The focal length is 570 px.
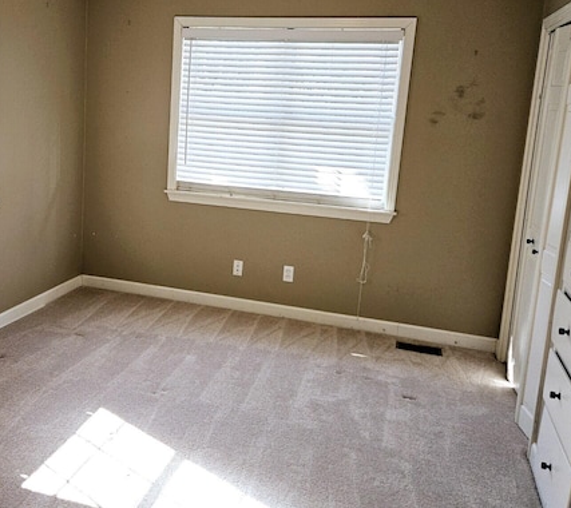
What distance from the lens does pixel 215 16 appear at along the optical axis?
3.83 metres

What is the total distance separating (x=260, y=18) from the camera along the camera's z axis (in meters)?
3.76

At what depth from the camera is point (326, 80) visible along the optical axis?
3779 mm

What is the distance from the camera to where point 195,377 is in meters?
3.24

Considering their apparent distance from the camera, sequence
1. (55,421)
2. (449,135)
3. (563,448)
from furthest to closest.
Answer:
(449,135)
(55,421)
(563,448)

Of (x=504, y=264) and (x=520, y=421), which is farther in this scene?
(x=504, y=264)

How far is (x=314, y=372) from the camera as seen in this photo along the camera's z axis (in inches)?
136

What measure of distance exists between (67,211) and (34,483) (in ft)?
7.89

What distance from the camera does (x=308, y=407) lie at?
3065 mm

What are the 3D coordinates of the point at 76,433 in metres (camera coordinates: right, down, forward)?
(-0.95, 0.82, 2.61)

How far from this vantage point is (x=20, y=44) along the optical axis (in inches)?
134

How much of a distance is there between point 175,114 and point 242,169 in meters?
0.64

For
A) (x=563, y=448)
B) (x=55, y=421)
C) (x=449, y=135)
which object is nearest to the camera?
(x=563, y=448)

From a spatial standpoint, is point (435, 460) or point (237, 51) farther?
point (237, 51)

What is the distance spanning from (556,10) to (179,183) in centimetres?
265

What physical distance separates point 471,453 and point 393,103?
2.13m

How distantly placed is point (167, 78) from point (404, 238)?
2042 millimetres

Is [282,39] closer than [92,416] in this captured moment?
No

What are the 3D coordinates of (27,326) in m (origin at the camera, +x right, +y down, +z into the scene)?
(-1.70, 0.48, 3.69)

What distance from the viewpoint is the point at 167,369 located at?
3293mm

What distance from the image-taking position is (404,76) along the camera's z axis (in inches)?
143

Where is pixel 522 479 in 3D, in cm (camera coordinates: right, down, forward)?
(102, 97, 263)

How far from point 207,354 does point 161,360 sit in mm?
295
